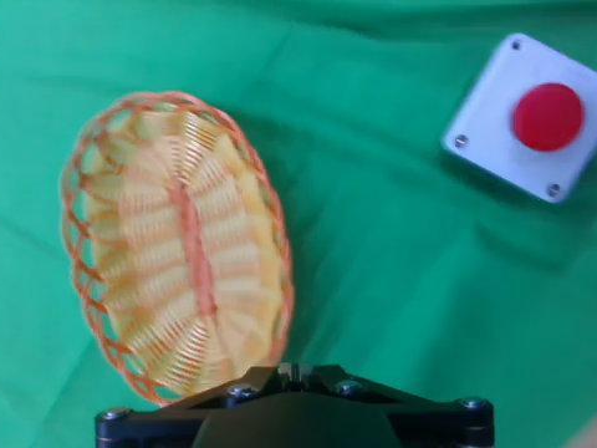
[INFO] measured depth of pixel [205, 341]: 16 in
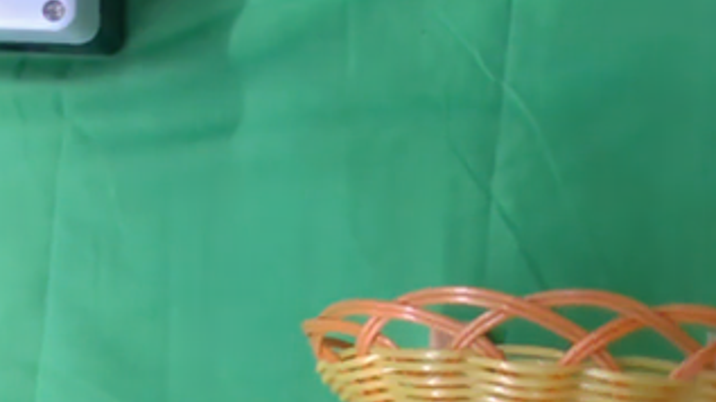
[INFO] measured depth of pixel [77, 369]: 17 in
